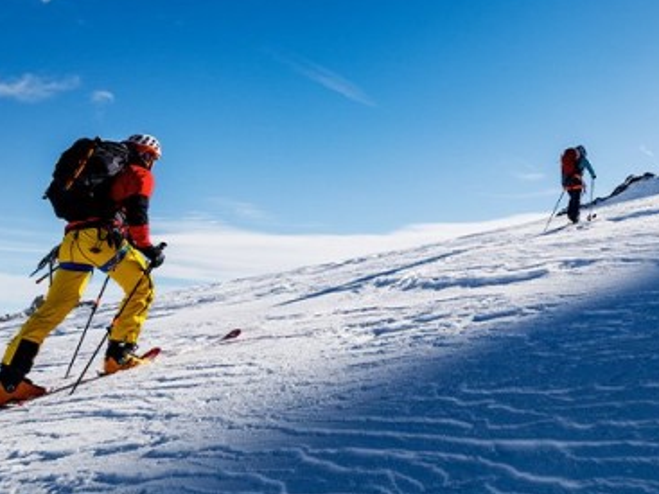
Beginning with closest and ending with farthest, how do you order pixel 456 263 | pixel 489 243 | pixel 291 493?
pixel 291 493, pixel 456 263, pixel 489 243

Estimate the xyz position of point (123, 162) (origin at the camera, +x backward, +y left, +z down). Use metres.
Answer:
(-6.29, 2.03, -0.83)

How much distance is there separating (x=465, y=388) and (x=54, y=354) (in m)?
7.07

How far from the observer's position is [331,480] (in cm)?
291

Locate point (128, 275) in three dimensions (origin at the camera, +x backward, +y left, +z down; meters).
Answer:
(-6.61, 2.08, 0.30)

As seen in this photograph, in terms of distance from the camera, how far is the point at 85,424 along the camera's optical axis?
14.6ft

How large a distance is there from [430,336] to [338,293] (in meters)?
5.44

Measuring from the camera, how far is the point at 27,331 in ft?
19.4

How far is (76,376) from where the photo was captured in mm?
7160

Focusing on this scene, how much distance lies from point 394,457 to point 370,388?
1.15 meters

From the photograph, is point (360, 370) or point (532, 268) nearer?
point (360, 370)

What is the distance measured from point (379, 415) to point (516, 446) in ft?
3.03

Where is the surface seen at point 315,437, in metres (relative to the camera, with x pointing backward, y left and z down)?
(-3.48, 0.08, 1.05)

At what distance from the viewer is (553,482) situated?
2.56 meters

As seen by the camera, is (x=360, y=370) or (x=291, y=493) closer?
(x=291, y=493)

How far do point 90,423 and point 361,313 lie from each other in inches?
150

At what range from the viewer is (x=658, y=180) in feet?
97.3

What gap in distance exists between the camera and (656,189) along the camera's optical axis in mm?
25274

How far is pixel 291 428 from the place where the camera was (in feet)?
12.1

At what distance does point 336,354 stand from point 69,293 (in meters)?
2.68

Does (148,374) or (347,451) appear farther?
(148,374)

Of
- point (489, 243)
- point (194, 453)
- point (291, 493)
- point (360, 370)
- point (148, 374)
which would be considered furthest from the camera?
point (489, 243)

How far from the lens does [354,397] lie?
160 inches
